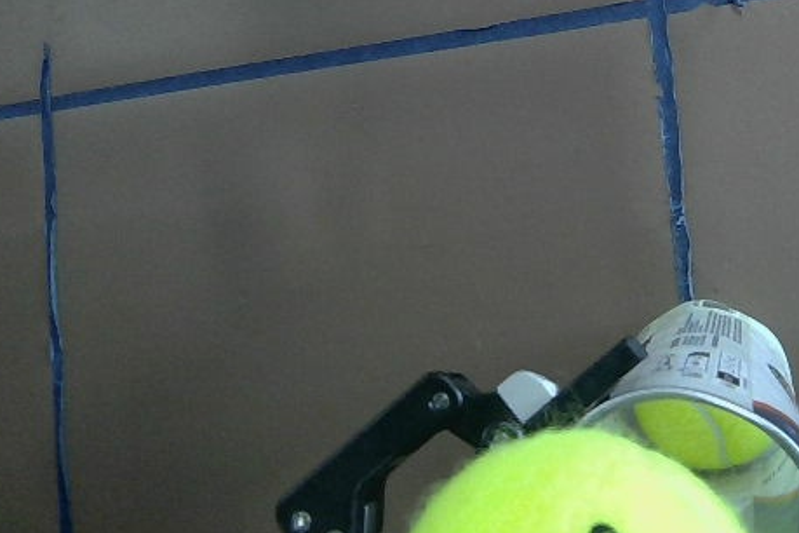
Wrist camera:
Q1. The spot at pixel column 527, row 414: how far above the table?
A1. 21.2 cm

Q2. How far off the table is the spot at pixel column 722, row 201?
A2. 0.0 cm

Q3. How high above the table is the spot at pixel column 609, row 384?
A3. 19.3 cm

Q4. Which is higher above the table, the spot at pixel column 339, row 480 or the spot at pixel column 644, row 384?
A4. the spot at pixel column 339, row 480

